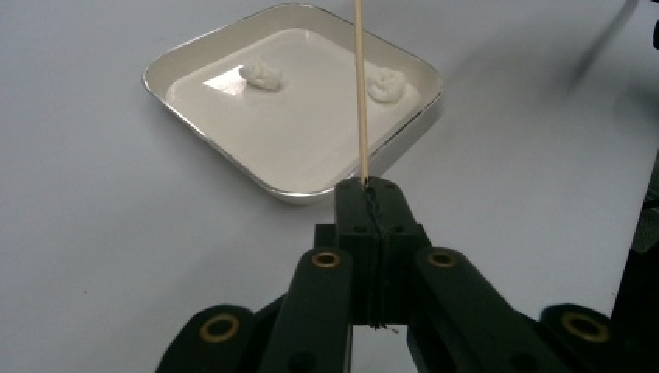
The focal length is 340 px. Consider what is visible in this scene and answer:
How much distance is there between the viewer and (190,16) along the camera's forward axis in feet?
0.917

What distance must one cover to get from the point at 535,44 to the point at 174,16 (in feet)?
1.037

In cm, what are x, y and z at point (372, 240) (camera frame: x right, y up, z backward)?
(1.0, -1.3, -7.9)

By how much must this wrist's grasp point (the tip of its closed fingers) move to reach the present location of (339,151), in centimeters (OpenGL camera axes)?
(-0.4, 2.7, -8.5)

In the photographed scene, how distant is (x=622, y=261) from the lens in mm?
170

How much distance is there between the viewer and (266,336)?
62 millimetres

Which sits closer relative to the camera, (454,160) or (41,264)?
(41,264)

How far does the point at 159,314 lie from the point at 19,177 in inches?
4.33

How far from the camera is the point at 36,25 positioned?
0.823ft

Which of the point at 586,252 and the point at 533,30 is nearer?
the point at 586,252

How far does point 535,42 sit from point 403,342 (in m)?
0.301

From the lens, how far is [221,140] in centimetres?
19.5

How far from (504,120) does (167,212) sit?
0.219 metres

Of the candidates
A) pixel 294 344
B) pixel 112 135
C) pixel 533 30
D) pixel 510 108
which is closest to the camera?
pixel 294 344

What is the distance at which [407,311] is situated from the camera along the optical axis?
0.076 m

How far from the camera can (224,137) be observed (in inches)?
7.72

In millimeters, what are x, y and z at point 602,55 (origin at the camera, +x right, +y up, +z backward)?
(246, 118, -300)

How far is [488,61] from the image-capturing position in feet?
0.907

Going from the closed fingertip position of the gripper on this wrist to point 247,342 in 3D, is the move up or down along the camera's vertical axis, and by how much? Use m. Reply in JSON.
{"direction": "down", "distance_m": 0.019}

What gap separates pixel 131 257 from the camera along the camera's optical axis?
0.149 m

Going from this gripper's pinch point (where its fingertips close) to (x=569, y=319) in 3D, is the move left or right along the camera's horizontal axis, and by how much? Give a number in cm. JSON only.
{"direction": "right", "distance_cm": 3.1}

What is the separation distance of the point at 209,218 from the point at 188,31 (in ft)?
0.581

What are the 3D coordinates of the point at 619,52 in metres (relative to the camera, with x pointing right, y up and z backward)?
(0.266, 0.122, -0.305)

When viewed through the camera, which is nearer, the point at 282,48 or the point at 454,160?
the point at 454,160

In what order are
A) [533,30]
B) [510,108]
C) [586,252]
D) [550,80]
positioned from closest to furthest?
1. [586,252]
2. [510,108]
3. [550,80]
4. [533,30]

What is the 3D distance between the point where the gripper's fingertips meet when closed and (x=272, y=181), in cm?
8.0

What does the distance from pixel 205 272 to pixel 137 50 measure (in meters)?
0.188
